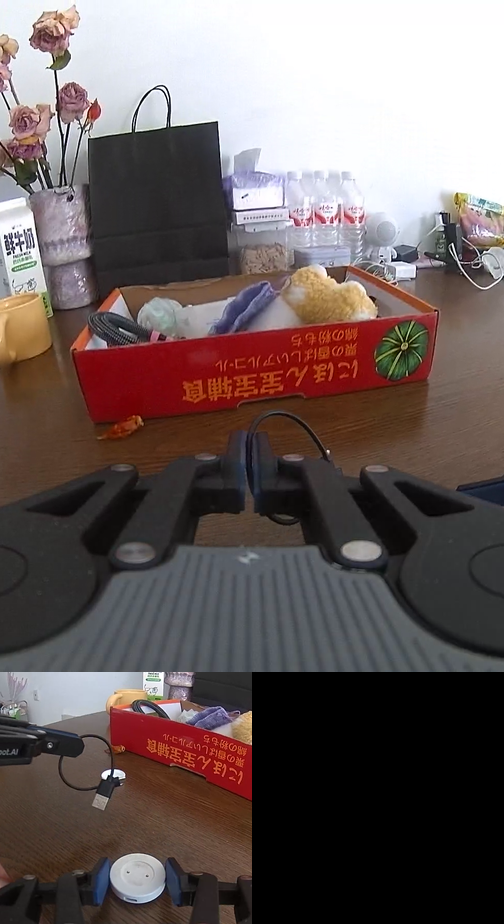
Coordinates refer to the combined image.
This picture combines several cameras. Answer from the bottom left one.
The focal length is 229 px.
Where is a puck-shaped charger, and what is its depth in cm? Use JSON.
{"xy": [137, 877], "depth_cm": 13.8}
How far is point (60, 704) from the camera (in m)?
1.333
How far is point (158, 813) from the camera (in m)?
0.240
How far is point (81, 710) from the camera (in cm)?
123.8
